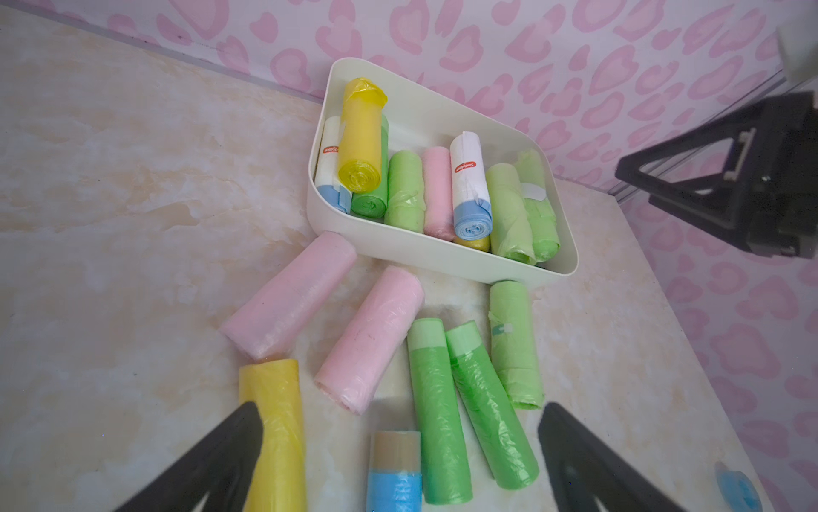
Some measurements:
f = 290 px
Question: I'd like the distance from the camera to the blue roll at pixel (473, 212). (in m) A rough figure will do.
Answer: 0.33 m, roughly.

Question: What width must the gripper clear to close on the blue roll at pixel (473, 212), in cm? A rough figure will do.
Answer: Approximately 4 cm.

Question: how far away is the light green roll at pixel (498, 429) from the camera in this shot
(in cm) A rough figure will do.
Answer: It's 28 cm away.

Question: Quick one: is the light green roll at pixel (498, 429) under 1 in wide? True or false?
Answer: false

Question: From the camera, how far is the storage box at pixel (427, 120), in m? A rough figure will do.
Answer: I'd say 0.46 m.

